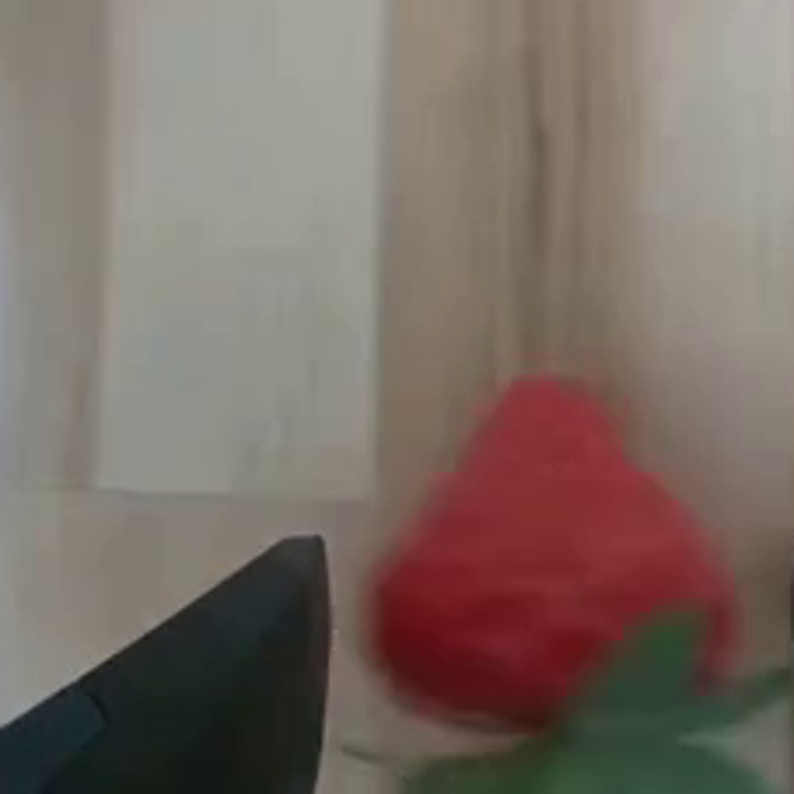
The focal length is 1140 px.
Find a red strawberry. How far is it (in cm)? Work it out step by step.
Position in the image: (550, 550)
Endpoints: (479, 721), (653, 476)
Apparent size = sqrt((653 - 479)^2 + (721 - 476)^2) = 301 px
True size: about 2.6 cm
Distance from the camera = focal length * true size / apparent size = 1140 * 2.6 / 301 = 9.8 cm
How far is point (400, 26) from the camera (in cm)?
12.3
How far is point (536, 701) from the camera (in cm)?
9.2
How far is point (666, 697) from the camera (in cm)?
9.7
